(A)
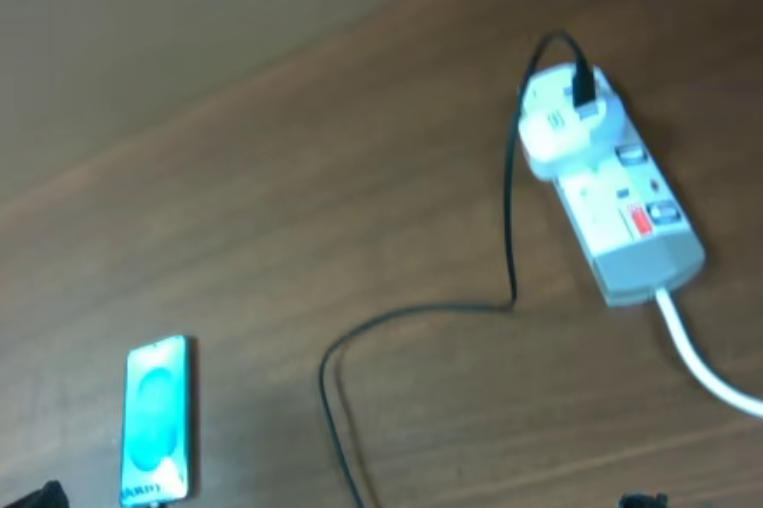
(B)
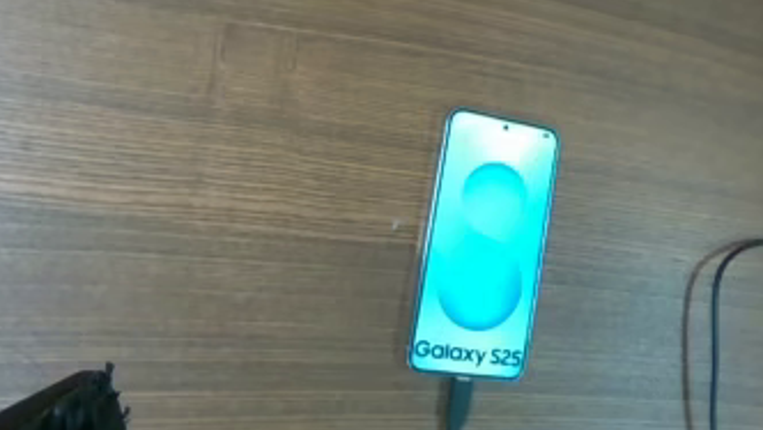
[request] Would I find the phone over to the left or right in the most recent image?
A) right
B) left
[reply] A
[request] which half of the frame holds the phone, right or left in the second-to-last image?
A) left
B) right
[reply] A
